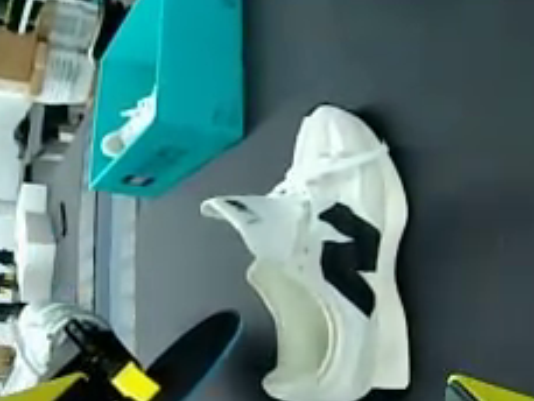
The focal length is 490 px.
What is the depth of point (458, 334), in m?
0.373
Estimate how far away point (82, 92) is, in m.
2.872
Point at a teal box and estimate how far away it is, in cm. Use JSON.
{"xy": [178, 45], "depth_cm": 66.6}
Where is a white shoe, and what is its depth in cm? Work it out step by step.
Location: (322, 236)
Opposite edges: (291, 167), (370, 391)
Apparent size = √((370 - 291)² + (391 - 167)²) = 238 px
Real size ≈ 21.3 cm
Depth = focal length · real size / apparent size = 490 · 21.3 / 238 = 43.9 cm
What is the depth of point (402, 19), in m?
0.461
